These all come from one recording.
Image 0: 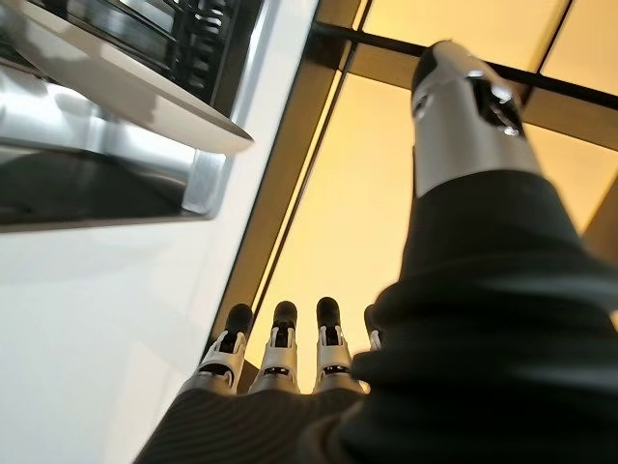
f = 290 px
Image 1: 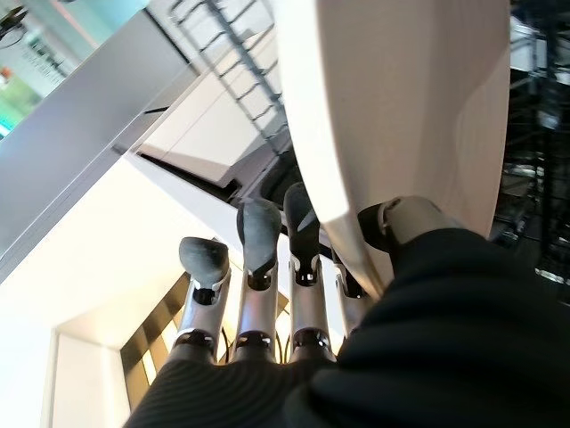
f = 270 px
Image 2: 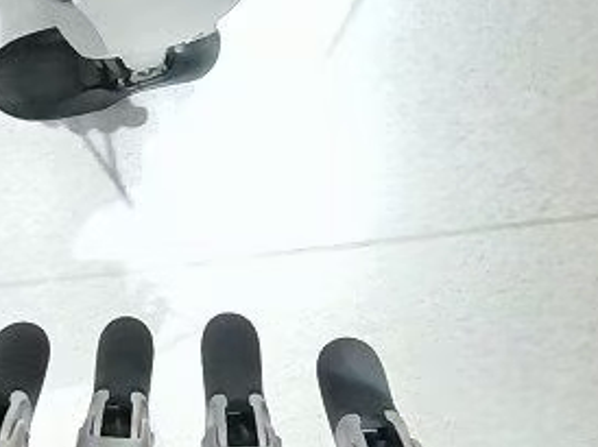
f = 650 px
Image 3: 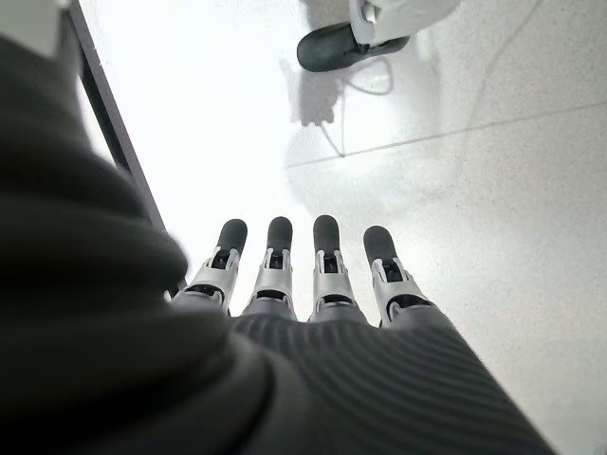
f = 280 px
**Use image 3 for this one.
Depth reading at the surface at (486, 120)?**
The distance from the camera to the surface at (486, 120) is 44.7 centimetres.

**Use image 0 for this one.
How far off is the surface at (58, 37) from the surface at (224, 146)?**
Measured in 3D, the distance from the surface at (224, 146) to the surface at (58, 37) is 10.9 centimetres.

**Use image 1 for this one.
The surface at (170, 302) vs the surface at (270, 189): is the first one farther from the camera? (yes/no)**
Yes.

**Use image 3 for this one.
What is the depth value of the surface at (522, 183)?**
The distance between the lens and the surface at (522, 183) is 46.9 centimetres.

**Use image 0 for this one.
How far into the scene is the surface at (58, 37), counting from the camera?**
From where the picture was taken, the surface at (58, 37) is about 15.0 centimetres away.

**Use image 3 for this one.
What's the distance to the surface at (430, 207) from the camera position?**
The surface at (430, 207) sits 52.3 centimetres from the camera.

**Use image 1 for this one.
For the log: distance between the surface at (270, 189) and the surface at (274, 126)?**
Straight-line distance, the surface at (270, 189) to the surface at (274, 126): 10.7 centimetres.

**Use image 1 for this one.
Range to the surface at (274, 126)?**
The surface at (274, 126) sits 46.3 centimetres from the camera.

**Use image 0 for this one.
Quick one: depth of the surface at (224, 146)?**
From where the picture was taken, the surface at (224, 146) is about 23.4 centimetres away.

